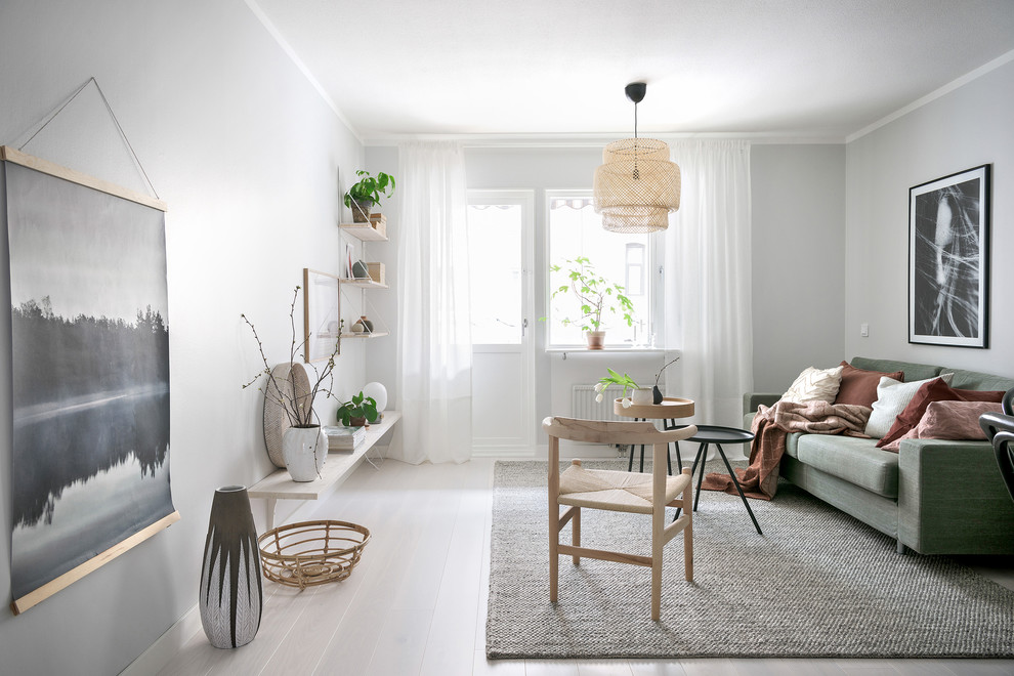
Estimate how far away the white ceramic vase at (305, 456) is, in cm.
274.6
